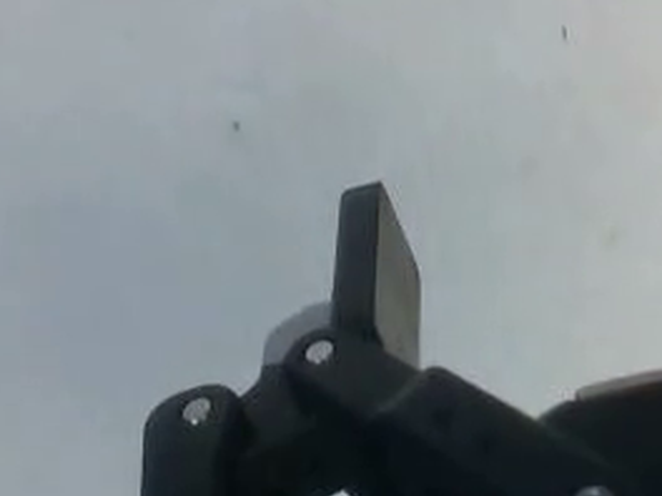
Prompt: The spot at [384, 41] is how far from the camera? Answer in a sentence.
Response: Measured from the camera, the spot at [384, 41] is 496 mm away.

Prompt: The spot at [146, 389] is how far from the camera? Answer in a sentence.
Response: Measured from the camera, the spot at [146, 389] is 602 mm away.

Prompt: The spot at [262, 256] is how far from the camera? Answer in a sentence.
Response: Measured from the camera, the spot at [262, 256] is 556 mm away.

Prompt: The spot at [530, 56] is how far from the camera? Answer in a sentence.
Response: Measured from the camera, the spot at [530, 56] is 493 mm away.

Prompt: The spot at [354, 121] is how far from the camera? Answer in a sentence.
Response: Measured from the camera, the spot at [354, 121] is 516 mm away.

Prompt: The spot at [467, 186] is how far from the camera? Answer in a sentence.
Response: Measured from the camera, the spot at [467, 186] is 527 mm away.

